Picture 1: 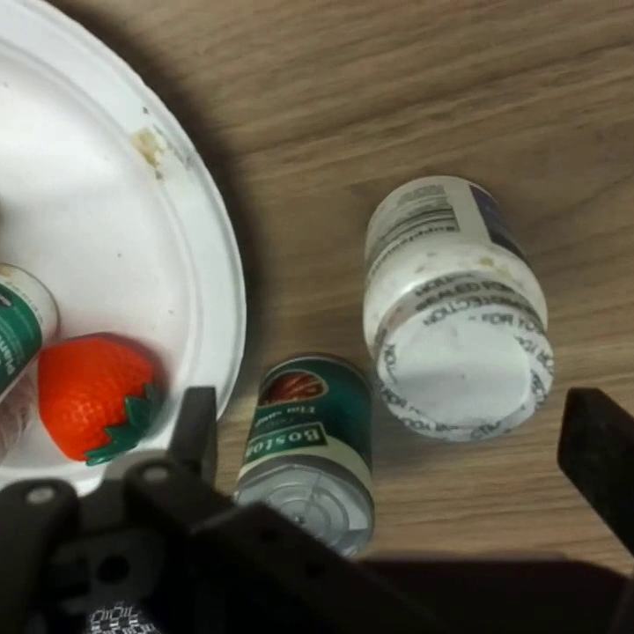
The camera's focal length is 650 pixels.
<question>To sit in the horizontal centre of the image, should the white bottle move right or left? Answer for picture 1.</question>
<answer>left</answer>
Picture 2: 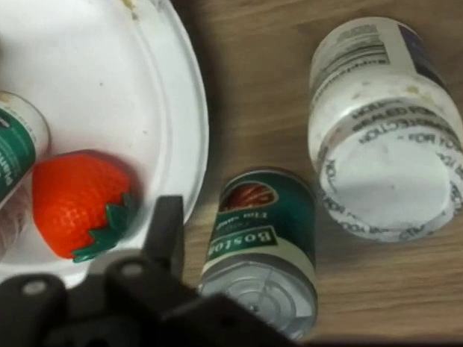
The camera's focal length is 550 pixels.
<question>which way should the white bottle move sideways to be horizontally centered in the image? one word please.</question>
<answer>left</answer>
